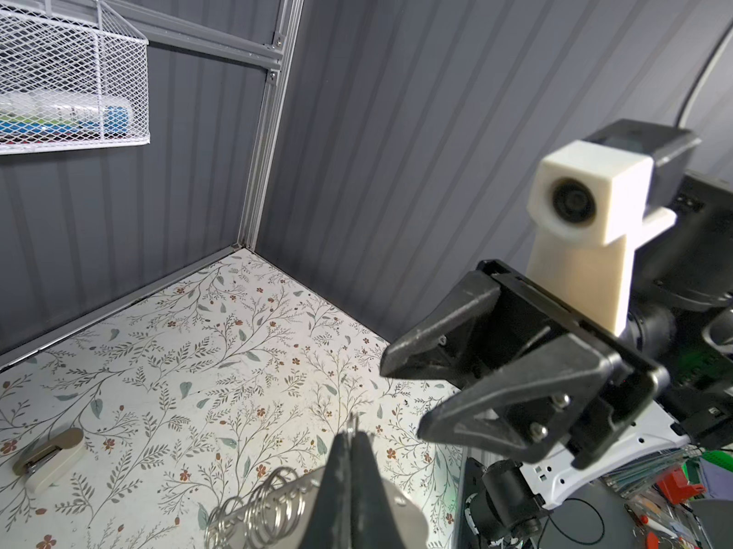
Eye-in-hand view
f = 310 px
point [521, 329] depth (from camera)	172 mm
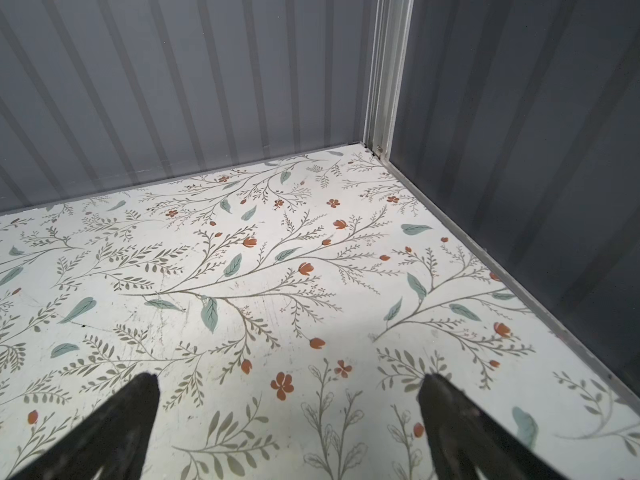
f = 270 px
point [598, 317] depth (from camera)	253 mm
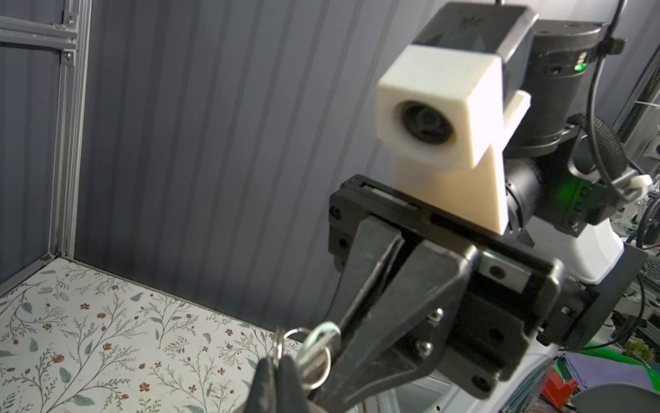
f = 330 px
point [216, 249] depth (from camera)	732 mm
